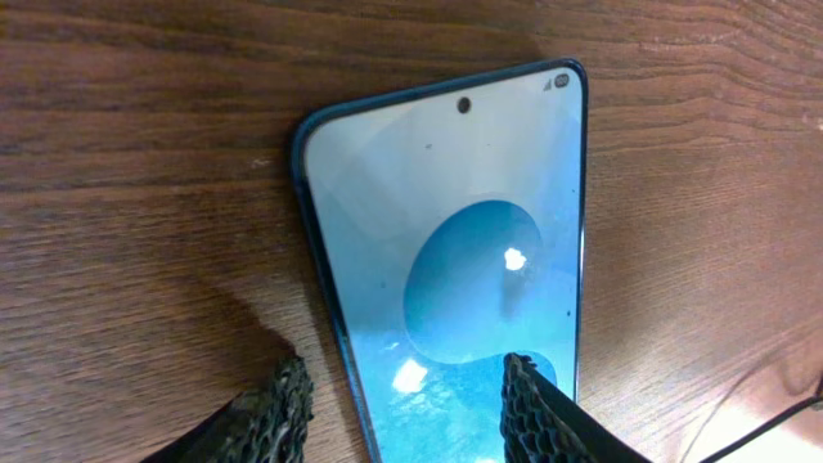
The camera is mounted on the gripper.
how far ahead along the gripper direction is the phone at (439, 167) 17 millimeters.
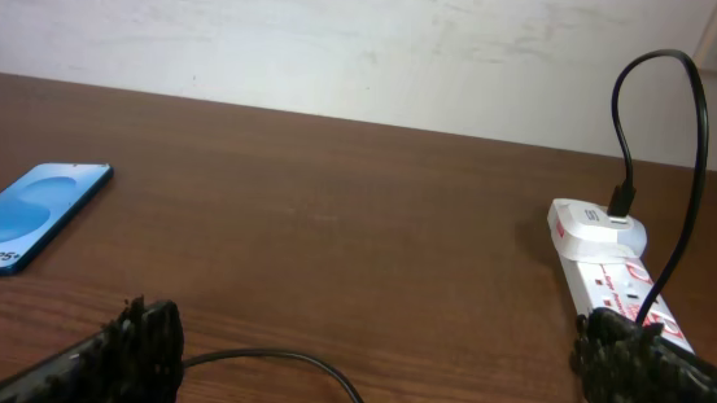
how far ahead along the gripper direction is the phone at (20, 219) 231 millimeters.
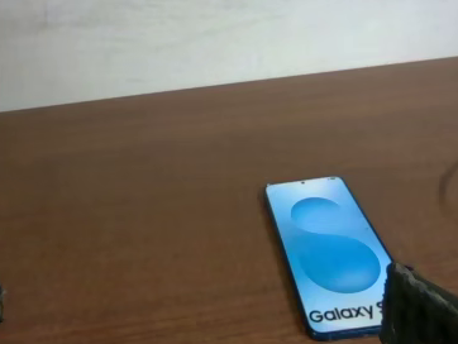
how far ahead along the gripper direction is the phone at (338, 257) 170 millimeters.
